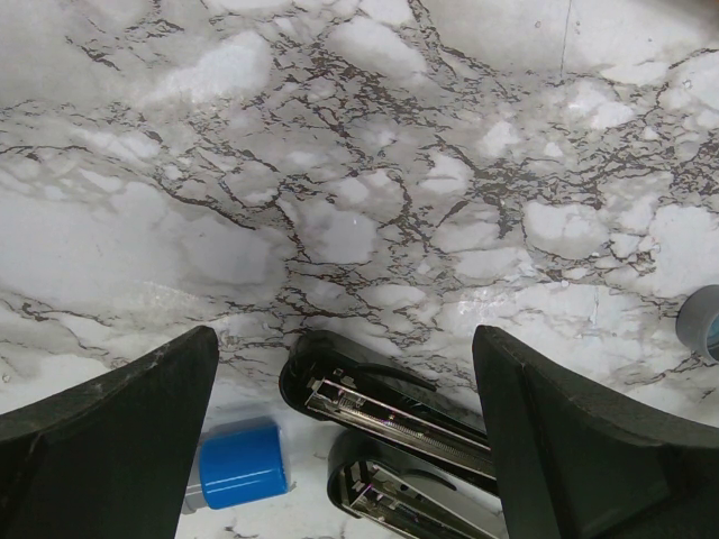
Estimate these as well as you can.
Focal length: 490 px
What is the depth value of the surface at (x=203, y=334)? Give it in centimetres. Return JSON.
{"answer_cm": 13.7}
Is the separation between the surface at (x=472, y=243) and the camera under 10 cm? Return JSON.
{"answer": false}
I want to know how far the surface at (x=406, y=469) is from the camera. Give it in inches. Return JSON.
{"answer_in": 7.7}
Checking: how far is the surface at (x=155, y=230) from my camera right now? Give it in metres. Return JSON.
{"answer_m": 0.178}
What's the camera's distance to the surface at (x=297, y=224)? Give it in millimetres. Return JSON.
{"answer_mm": 184}
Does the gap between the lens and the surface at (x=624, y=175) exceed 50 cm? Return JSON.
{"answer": false}
